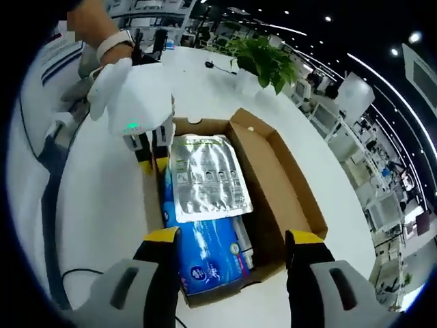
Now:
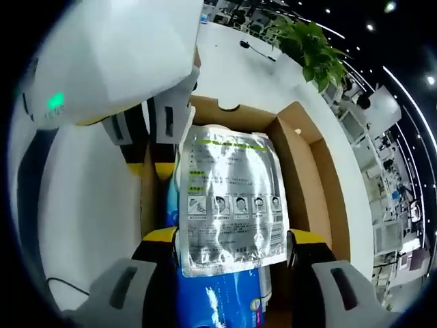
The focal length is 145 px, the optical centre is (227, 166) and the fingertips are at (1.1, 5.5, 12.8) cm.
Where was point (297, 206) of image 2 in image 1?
[251, 177]
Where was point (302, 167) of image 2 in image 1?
[252, 151]
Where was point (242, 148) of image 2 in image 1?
[207, 144]
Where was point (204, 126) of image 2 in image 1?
[182, 136]
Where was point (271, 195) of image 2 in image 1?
[229, 169]
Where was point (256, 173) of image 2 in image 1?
[217, 158]
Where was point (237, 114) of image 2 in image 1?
[201, 125]
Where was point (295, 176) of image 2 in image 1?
[245, 157]
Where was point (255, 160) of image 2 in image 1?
[216, 150]
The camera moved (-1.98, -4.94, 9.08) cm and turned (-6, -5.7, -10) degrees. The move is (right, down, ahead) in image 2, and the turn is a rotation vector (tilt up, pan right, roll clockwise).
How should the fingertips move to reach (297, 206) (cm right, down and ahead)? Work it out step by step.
Match in image 1: (251, 177)
Lens distortion: too large to triangulate
Estimated depth ~ 14.7 cm
Right of the camera ~ 7.9 cm
Down from the camera ~ 4.6 cm
Offset = (right, down, depth) - fingertips = (7.9, 4.6, 14.7) - (1.1, 5.5, 12.8) = (6.8, -0.9, 1.9) cm
Between the fingers? no
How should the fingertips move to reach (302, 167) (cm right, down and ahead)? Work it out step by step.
Match in image 1: (252, 151)
Lens distortion: too large to triangulate
Estimated depth ~ 17.8 cm
Right of the camera ~ 10.1 cm
Down from the camera ~ 0.1 cm
Offset = (right, down, depth) - fingertips = (10.1, 0.1, 17.8) - (1.1, 5.5, 12.8) = (9.0, -5.4, 5.0) cm
Between the fingers? no
